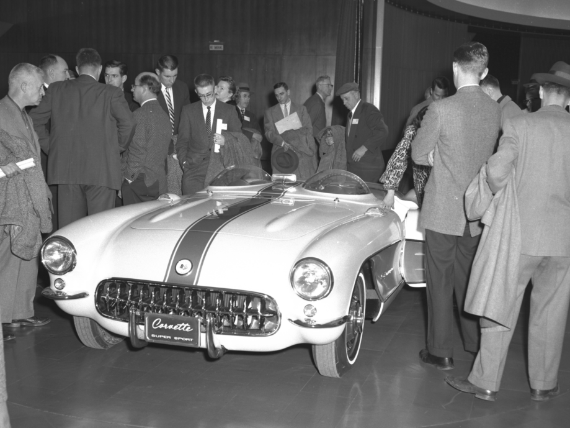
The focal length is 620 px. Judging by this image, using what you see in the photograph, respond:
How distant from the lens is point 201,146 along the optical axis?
5.74 metres

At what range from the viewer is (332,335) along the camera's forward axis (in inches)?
121

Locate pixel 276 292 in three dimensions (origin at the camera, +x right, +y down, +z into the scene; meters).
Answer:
(-0.04, 0.38, 3.02)

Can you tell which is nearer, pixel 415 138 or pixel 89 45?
pixel 415 138

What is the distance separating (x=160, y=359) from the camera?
3733 millimetres

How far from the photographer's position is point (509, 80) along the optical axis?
16.1 meters

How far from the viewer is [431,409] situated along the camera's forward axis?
3.10 m

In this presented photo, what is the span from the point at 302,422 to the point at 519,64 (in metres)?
14.9

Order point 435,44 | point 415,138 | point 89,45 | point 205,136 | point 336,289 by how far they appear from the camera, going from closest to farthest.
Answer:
point 336,289 → point 415,138 → point 205,136 → point 89,45 → point 435,44

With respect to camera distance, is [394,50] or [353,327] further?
[394,50]

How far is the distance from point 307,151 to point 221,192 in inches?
95.6

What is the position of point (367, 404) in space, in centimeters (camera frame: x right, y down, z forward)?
(42, 96, 315)

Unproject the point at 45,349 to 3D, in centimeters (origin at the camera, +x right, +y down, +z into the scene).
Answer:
(-149, 84, 389)

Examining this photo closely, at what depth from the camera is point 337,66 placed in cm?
805

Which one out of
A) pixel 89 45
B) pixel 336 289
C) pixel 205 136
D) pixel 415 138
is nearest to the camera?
pixel 336 289

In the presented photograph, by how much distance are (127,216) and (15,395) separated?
118cm

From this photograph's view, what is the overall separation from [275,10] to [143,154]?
20.5 ft

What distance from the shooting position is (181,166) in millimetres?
5858

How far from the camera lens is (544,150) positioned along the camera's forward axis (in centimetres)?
306

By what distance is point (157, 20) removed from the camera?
1117 cm

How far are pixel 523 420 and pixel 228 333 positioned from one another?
1497 mm

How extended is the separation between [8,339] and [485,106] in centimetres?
329
